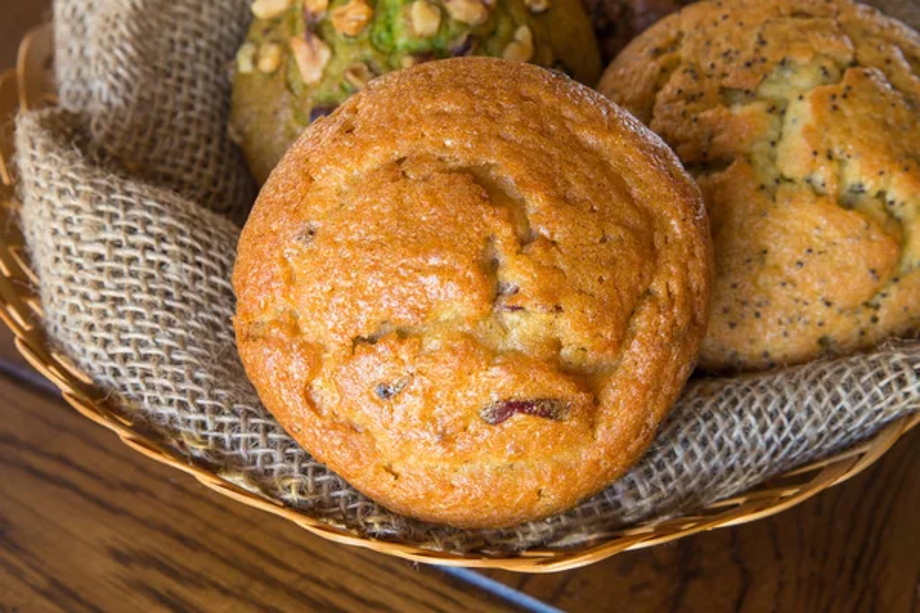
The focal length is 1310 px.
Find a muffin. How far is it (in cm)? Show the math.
Position in the image: (473, 288)
Opposite edges: (247, 371), (703, 210)
Apparent span = sqrt((703 - 247)^2 + (371 - 210)^2) = 484 px
Actual span ≈ 8.3 cm
Depth = focal length * actual span / apparent span = 1310 * 8.3 / 484 = 22.5 cm
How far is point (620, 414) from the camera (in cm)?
22.5
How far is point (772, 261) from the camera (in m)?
0.259
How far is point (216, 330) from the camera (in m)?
0.269
